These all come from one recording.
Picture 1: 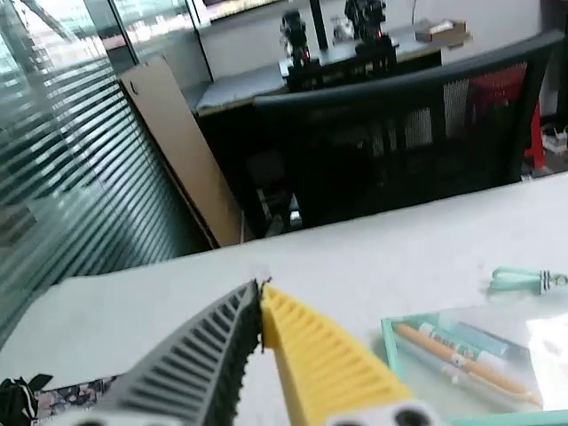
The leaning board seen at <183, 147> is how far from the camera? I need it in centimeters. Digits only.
122.1
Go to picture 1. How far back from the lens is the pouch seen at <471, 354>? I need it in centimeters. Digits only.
38.8
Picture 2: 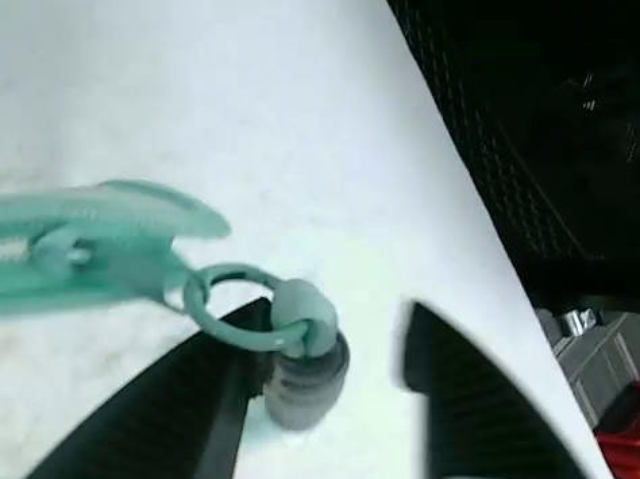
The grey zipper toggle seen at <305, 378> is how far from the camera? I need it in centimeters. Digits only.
12.9
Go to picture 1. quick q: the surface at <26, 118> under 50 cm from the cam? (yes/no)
no
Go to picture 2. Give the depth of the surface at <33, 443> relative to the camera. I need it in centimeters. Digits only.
28.7
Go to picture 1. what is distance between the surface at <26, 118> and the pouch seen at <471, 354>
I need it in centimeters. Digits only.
79.0
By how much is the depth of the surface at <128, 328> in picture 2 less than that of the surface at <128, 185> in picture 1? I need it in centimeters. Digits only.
68.1
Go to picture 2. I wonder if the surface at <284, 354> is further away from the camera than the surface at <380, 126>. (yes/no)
no
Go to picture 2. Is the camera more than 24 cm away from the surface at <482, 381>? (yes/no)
no
